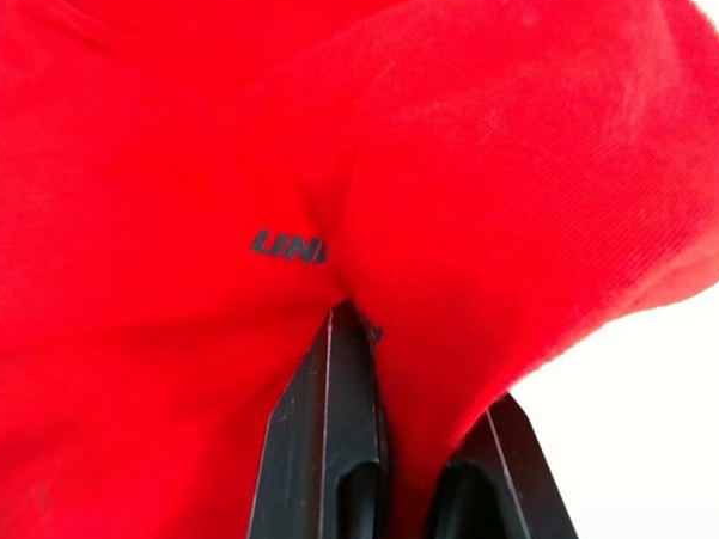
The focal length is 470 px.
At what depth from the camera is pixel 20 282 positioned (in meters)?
0.096

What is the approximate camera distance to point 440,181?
6.2 centimetres

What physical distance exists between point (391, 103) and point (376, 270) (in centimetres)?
3.0

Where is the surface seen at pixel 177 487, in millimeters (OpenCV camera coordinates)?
(-33, 40, 85)

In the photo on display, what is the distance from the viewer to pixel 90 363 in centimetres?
9.5

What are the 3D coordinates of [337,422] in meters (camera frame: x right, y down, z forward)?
(-0.003, 0.019, 0.059)

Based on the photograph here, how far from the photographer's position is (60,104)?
0.117 meters

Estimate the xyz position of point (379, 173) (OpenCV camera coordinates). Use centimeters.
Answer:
(0.3, -1.4, 6.9)

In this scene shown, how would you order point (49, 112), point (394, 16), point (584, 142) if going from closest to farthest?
point (584, 142), point (394, 16), point (49, 112)

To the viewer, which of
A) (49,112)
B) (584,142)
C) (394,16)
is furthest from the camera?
(49,112)

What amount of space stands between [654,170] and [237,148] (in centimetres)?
8.0

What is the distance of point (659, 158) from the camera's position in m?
0.062

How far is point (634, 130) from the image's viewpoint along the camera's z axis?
0.064m

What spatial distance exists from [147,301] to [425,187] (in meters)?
0.066

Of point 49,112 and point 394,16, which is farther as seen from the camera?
point 49,112

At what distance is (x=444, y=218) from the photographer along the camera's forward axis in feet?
0.200

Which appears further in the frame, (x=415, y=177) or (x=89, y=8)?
(x=89, y=8)

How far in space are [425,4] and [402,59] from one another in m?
0.012

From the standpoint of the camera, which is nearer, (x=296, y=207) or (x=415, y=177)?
(x=415, y=177)

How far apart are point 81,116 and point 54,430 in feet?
0.250

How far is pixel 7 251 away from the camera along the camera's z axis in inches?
3.86

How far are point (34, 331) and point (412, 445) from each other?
8.3 centimetres

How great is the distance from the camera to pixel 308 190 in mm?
95
